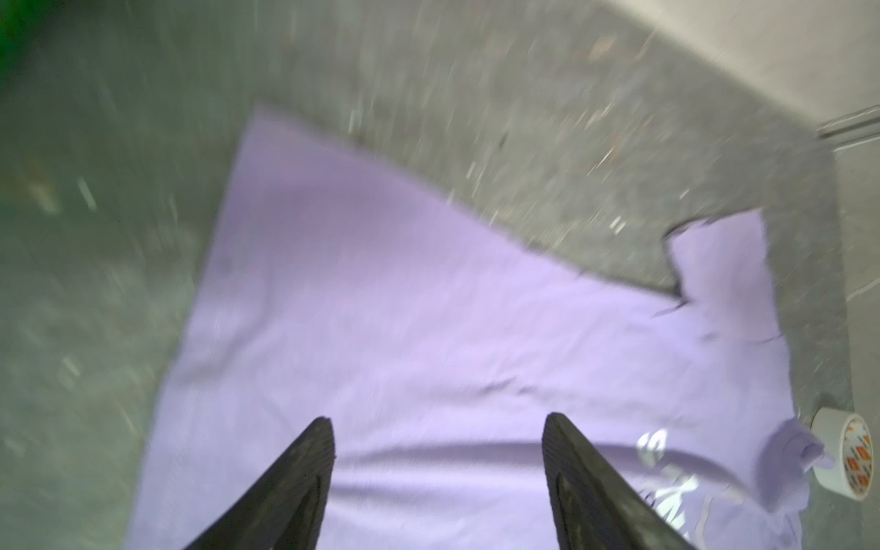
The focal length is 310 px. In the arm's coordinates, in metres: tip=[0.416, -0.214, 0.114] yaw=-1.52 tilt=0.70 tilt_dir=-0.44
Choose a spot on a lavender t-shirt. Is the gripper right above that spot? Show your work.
Lavender t-shirt: at (374, 314)
Going straight down, the gripper lands at: (375, 376)
Gap right in the image ≈ -0.001 m
Gap up in the image ≈ 0.035 m
Image right, in the arm's axes = (cos(yaw), sin(yaw)) = (cos(-1.52), sin(-1.52)) = (0.051, -0.999)
Image up, in the arm's axes = (-sin(yaw), cos(yaw)) = (0.999, 0.051)
Move = gap right × image right + gap up × image up = -0.001 × (0.051, -0.999) + 0.035 × (0.999, 0.051) = (0.035, 0.003) m
Goal = tip + move = (0.416, -0.214) + (0.035, 0.003) = (0.451, -0.211) m
Length of the move = √(0.035² + 0.003²) = 0.035 m
Lined up (within 0.02 m)? 0.035 ≥ 0.02, so no
